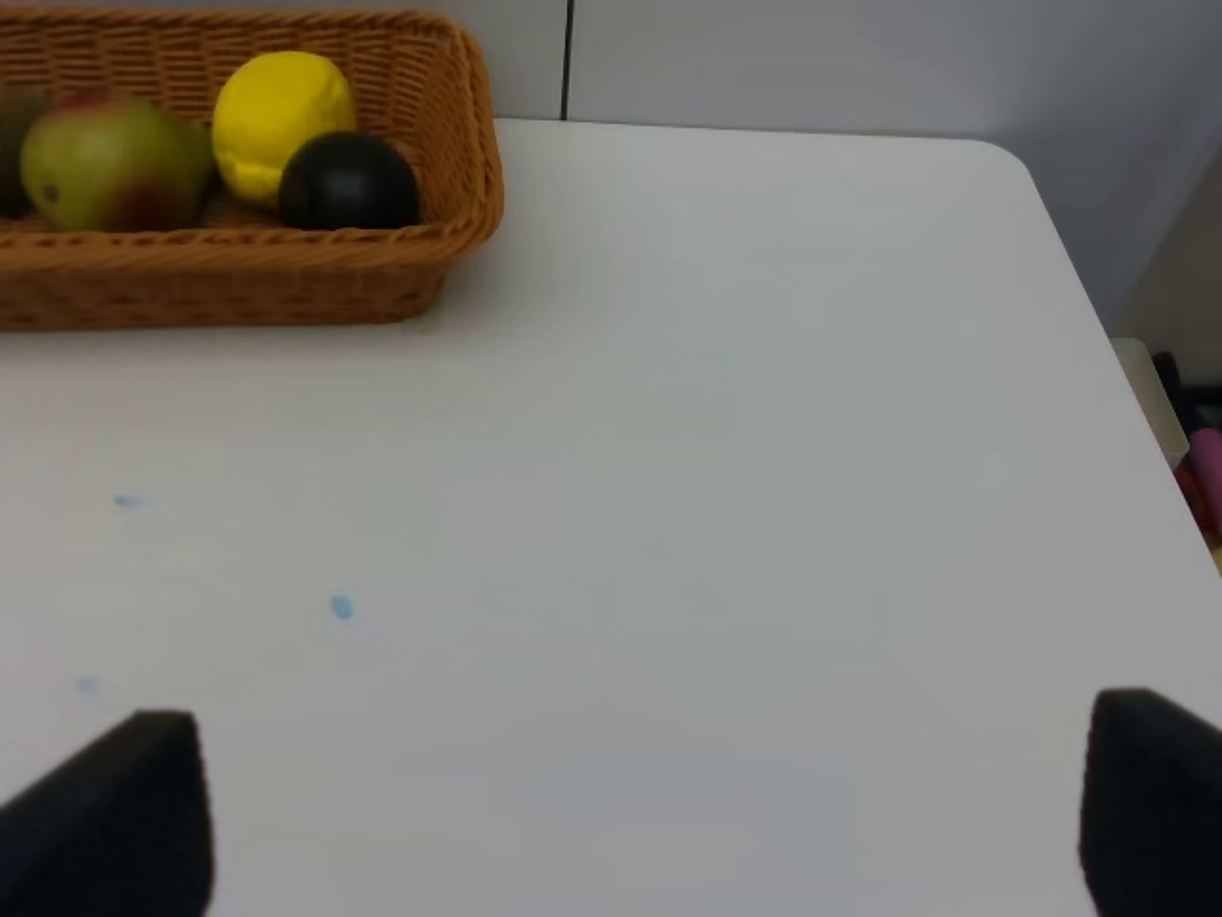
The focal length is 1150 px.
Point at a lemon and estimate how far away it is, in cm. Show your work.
Position in the image: (287, 96)
Edge pixels: (221, 171), (332, 63)
Size in pixels = √((332 - 221)² + (171 - 63)²) = 155 px
Physical size ≈ 7.4 cm
Distance = focal length · physical size / size in pixels = 1150 · 7.4 / 155 = 54.9 cm
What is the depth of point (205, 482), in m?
0.480
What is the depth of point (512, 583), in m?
0.458
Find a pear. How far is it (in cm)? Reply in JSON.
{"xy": [111, 163], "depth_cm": 49.6}
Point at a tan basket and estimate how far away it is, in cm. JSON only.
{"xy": [243, 268], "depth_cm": 47.9}
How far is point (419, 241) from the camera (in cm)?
49.2
